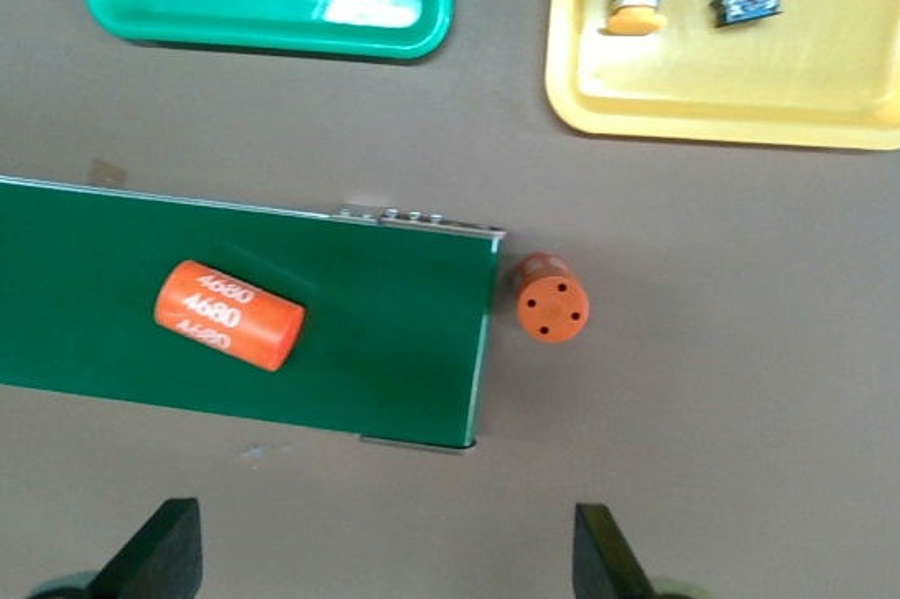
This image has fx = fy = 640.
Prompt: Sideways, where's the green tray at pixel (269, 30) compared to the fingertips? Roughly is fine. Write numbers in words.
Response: one hundred two millimetres left

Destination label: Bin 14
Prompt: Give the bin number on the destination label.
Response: The destination is bin 14.

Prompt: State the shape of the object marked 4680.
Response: It is a cylinder.

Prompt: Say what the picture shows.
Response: A gripper's view looks down on a green conveyor-like surface with an orange cylinder on it, another orange cylinder standing beside it, and green and yellow trays on a greyish-brown surface.

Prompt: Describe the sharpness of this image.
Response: Slightly soft and grainy

